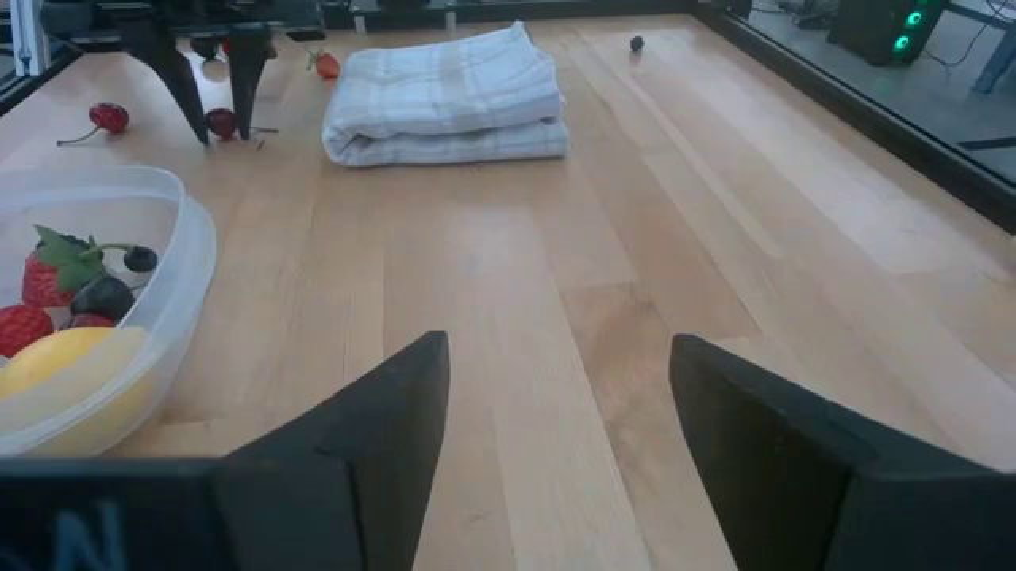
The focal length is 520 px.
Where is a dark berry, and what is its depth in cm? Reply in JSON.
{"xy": [103, 298], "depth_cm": 23.5}
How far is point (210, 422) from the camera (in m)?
0.217
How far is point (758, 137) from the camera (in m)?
0.404
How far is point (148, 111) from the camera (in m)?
0.440
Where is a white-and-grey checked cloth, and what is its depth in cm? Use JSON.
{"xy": [453, 102], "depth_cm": 35.8}
